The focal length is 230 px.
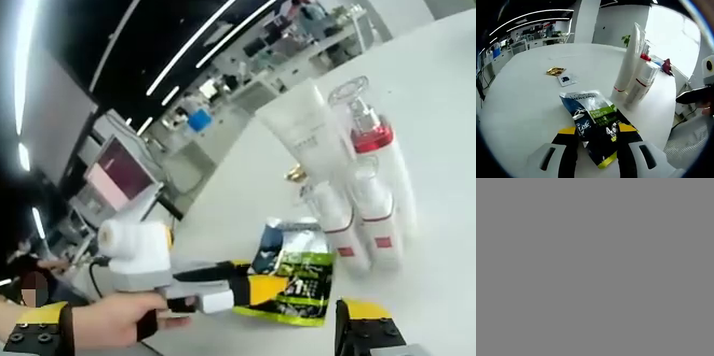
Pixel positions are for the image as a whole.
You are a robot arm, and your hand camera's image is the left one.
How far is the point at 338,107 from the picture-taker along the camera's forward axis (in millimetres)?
167

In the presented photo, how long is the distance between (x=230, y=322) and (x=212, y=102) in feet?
15.72

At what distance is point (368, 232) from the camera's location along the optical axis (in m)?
0.17

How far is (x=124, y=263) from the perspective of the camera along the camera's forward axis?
0.19 m

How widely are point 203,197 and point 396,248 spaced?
0.68m

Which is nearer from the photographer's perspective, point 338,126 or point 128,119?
point 338,126

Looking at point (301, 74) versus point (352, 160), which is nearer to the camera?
point (352, 160)

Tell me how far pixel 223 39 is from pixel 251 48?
63.9 centimetres

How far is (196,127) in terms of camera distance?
3.13 m

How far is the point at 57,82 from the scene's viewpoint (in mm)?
485

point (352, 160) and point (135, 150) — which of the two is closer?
point (352, 160)

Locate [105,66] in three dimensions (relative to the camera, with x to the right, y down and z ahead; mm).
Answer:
(-2110, -1986, 3045)

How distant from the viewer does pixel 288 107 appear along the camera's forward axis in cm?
18.5

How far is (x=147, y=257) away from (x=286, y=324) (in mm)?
168

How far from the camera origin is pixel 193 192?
11.427ft

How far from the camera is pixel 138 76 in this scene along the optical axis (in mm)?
4003

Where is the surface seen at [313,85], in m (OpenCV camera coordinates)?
(0.063, -0.076, 0.168)
